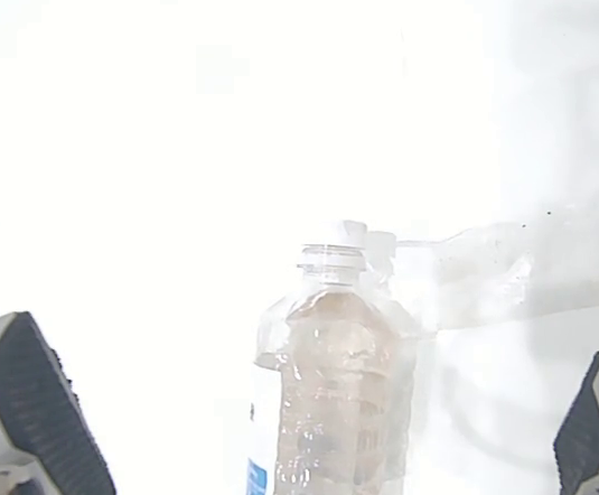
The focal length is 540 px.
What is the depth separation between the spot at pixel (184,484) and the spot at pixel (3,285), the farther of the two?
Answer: 5.4 cm
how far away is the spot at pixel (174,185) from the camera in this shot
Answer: 31.2 cm
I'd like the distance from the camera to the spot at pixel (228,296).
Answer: 29.7 cm
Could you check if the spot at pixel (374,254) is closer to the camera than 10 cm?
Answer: no
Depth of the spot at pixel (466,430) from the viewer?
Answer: 24.8 cm
